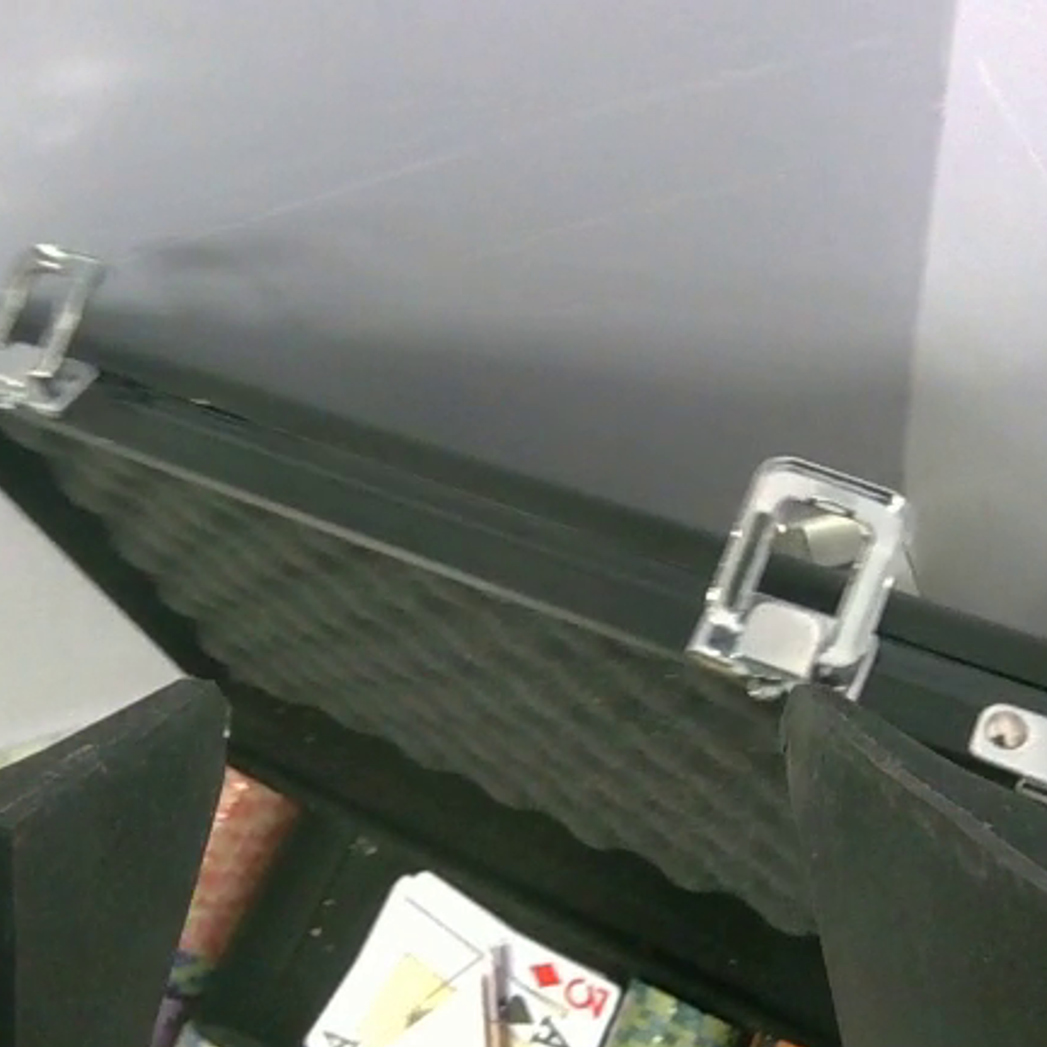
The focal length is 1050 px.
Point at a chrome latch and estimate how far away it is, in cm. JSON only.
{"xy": [823, 518], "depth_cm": 18.1}
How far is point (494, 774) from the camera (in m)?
0.361
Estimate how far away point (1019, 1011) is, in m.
0.076
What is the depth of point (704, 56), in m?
0.242
